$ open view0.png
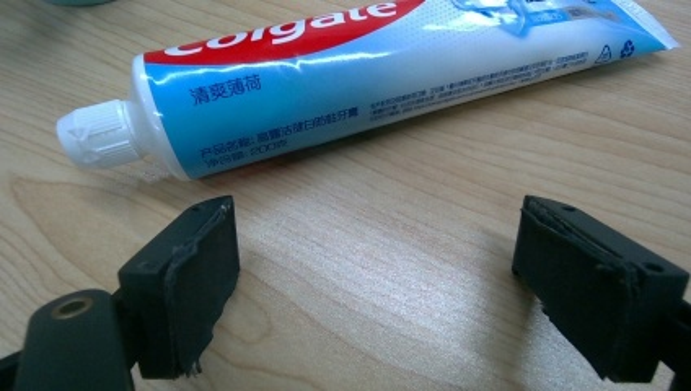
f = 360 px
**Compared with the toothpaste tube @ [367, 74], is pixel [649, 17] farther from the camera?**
yep

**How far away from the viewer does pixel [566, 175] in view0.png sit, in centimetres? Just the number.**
11.8

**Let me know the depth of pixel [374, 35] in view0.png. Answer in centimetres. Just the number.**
10.5

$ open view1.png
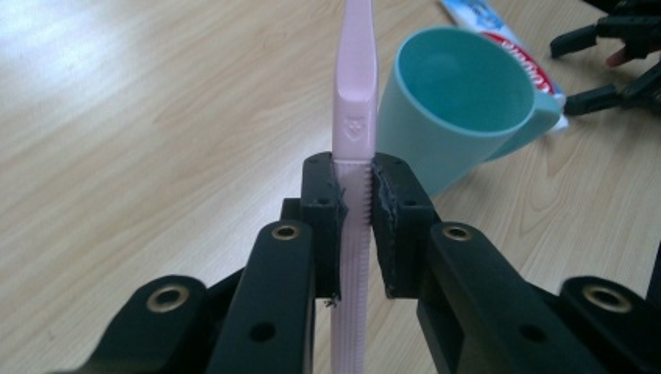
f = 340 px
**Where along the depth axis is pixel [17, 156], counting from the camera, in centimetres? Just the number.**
24.8

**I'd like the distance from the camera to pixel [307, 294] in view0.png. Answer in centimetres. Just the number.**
10.0

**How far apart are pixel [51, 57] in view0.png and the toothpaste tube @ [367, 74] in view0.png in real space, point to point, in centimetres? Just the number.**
13.8

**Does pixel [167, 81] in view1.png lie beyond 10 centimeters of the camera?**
yep

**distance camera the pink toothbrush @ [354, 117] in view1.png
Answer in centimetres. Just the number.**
8.9

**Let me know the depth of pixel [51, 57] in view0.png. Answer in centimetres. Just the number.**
14.7

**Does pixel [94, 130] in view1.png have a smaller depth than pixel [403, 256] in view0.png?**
nope

